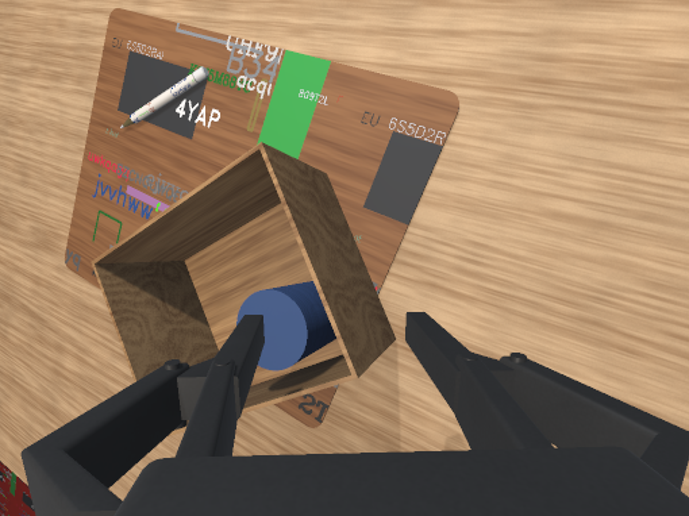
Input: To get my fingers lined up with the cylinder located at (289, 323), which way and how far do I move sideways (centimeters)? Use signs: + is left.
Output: 2.3
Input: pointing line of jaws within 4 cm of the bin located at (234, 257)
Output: Nope
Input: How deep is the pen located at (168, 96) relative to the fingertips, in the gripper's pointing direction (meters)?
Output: 0.197
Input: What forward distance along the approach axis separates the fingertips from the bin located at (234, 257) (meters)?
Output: 0.155
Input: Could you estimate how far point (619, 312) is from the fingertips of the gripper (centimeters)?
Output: 17.4
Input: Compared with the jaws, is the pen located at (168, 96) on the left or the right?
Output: left
